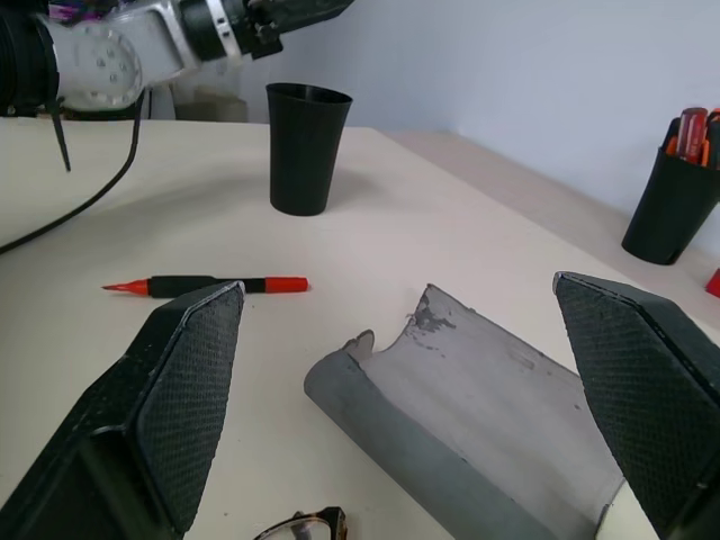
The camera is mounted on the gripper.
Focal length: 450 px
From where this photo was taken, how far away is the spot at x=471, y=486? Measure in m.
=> 0.191 m
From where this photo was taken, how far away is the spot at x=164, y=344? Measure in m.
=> 0.066 m
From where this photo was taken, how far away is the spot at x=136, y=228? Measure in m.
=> 0.371 m
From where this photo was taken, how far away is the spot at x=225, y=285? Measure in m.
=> 0.094 m
